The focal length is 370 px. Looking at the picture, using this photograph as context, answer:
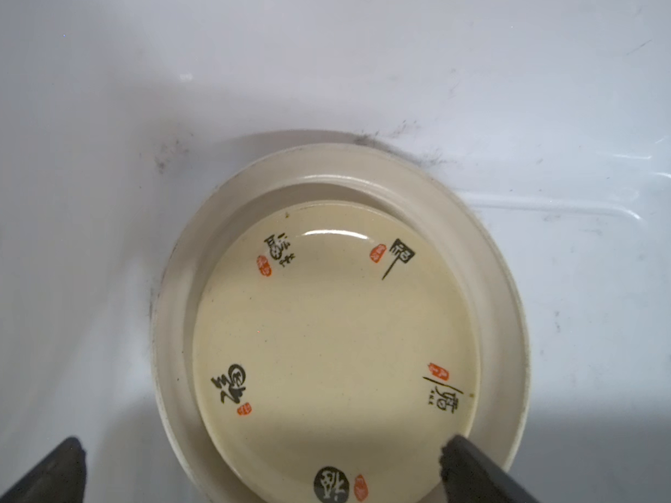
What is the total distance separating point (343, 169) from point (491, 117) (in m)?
0.094

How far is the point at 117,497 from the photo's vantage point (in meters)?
0.174

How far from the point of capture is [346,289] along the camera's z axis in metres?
0.220

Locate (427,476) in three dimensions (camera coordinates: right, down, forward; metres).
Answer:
(0.043, 0.104, 0.198)

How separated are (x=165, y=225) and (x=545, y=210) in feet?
0.822

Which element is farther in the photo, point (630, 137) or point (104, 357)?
point (630, 137)

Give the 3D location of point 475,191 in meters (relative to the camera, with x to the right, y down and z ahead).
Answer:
(0.089, -0.038, 0.268)

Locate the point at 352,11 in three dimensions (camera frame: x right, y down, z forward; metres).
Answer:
(0.006, -0.094, 0.157)

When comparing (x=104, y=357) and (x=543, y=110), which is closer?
(x=104, y=357)

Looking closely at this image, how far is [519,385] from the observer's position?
8.53 inches

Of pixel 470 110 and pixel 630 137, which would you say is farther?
pixel 630 137

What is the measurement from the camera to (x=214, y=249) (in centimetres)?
19.0

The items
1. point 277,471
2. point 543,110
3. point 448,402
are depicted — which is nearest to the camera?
point 277,471

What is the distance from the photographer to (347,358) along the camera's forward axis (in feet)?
0.703

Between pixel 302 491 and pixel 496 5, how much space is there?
221 mm

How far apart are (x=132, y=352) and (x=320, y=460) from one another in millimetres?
115

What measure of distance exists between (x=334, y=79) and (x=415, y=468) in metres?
0.190

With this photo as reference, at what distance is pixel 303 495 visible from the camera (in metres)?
0.182

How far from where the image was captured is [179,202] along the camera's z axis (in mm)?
213

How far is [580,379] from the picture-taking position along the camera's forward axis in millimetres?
259

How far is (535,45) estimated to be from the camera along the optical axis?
0.190 m

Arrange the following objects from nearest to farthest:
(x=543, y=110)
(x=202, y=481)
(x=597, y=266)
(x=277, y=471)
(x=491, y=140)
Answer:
(x=202, y=481) < (x=277, y=471) < (x=543, y=110) < (x=491, y=140) < (x=597, y=266)

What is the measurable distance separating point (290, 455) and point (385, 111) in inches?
7.26
